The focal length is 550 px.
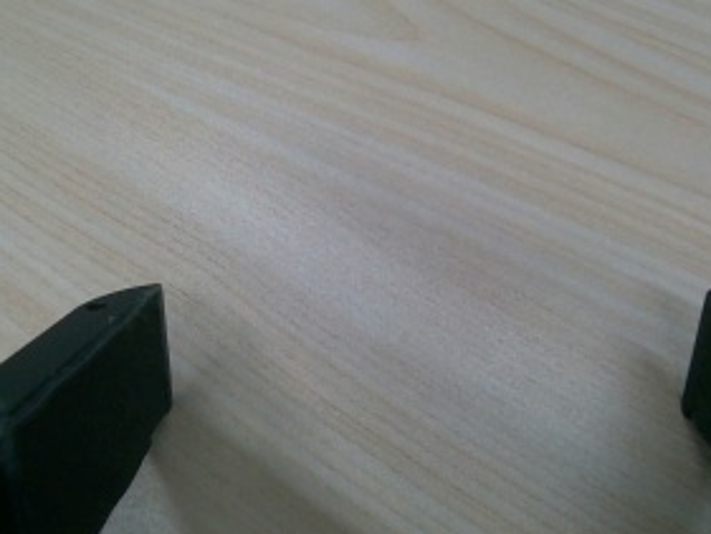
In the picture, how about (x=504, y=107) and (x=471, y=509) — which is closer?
(x=471, y=509)

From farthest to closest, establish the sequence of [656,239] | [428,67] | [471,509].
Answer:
[428,67] > [656,239] > [471,509]

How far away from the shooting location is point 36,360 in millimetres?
64

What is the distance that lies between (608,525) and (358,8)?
0.133 meters

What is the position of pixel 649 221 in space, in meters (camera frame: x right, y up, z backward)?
(0.063, 0.010, -0.115)

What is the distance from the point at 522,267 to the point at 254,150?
0.065 m

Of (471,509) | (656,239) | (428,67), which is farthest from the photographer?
(428,67)

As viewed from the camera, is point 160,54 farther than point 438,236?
Yes

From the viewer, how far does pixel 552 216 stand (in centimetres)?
11.6

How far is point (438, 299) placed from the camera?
108 mm

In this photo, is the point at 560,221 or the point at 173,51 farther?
the point at 173,51

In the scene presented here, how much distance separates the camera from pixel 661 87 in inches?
5.21

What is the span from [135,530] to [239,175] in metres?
0.072

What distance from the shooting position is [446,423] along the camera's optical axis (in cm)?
9.7

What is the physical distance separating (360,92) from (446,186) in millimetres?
34

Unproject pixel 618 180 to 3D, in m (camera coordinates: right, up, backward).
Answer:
(0.058, 0.019, -0.120)

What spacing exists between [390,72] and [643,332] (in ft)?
0.274

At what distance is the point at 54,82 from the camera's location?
13.8cm

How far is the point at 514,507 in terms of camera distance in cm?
9.1

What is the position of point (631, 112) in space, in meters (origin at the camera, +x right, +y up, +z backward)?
(0.066, 0.037, -0.129)

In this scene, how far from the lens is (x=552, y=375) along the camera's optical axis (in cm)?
10.1

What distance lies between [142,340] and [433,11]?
0.117 m

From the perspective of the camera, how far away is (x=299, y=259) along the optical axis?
0.113 m
